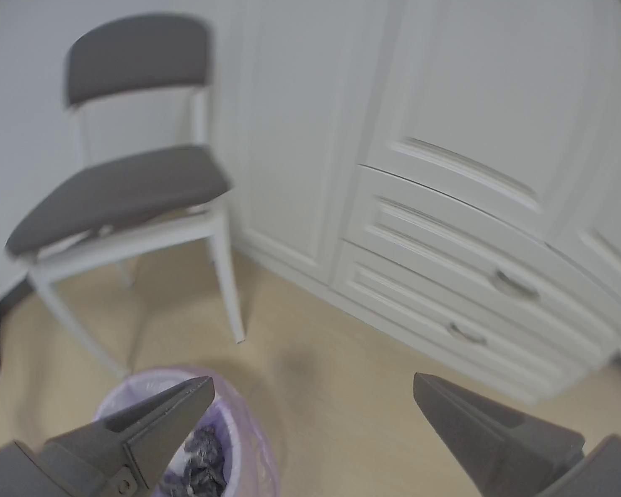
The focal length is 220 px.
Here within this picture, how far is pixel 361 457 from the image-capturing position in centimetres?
33.7

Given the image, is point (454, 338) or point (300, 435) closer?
point (300, 435)

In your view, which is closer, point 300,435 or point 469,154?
point 469,154

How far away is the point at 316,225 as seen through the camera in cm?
56.9

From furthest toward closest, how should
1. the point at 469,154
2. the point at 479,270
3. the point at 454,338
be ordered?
the point at 454,338 > the point at 479,270 > the point at 469,154

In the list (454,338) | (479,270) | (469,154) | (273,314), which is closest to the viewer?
(469,154)

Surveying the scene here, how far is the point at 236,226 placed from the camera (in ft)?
2.55

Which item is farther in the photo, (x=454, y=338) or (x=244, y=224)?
(x=244, y=224)

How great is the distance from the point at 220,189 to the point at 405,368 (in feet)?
2.06

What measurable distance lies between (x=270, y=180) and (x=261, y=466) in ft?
2.01

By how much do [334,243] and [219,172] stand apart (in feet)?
1.10

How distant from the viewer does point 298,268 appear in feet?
2.26

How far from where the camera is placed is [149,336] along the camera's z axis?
0.51m

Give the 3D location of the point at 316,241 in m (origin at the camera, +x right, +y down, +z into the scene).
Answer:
(0.018, -0.019, 0.594)

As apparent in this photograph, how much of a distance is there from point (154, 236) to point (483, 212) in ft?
1.83

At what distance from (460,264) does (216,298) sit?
2.243ft

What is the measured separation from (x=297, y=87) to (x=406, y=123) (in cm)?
24.6

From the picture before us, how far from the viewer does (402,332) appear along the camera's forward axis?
1.887ft

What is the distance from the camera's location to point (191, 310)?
0.61m

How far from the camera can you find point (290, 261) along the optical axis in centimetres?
69.7

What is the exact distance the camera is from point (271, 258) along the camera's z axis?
29.90 inches

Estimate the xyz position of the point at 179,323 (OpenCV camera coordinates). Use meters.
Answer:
(-0.395, 0.217, 0.566)

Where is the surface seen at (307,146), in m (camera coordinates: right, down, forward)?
(-0.006, -0.234, 0.478)
